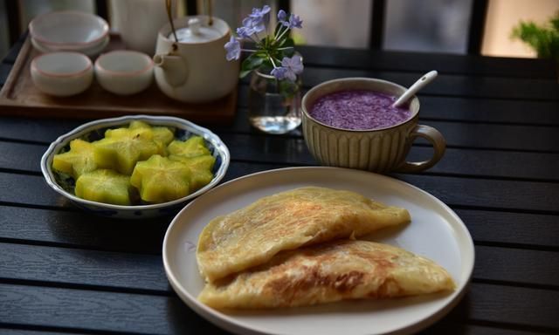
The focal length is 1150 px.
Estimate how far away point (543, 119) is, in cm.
117.4
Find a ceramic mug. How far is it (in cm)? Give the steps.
Position in the image: (368, 140)
Edge pixels: (303, 118), (443, 151)
Span in the image = √((443 − 303)² + (151 − 118)²) = 144 px
Actual span ≈ 12.9 cm
Depth = focal length × actual span ÷ span in the image = 1150 × 12.9 ÷ 144 = 103.0 cm
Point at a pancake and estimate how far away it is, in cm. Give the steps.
Position in the image: (329, 276)
Edge pixels: (202, 290), (445, 270)
Span in the image = √((445 − 202)² + (290 − 270)²) = 244 px
Actual span ≈ 18.9 cm
Depth = focal length × actual span ÷ span in the image = 1150 × 18.9 ÷ 244 = 89.1 cm
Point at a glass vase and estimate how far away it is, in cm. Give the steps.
Position in the image: (274, 103)
Edge pixels: (257, 71), (286, 132)
Span in the image = √((286 − 257)² + (132 − 71)²) = 68 px
Actual span ≈ 6.6 cm
Depth = focal length × actual span ÷ span in the image = 1150 × 6.6 ÷ 68 = 111.6 cm
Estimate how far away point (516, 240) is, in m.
0.988
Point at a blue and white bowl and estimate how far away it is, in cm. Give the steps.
Position in the image: (118, 122)
Edge pixels: (43, 173), (230, 157)
Span in the image = √((230 − 43)² + (173 − 157)²) = 188 px
Actual span ≈ 17.1 cm
Depth = focal length × actual span ÷ span in the image = 1150 × 17.1 ÷ 188 = 104.6 cm
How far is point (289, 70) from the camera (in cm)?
105.6
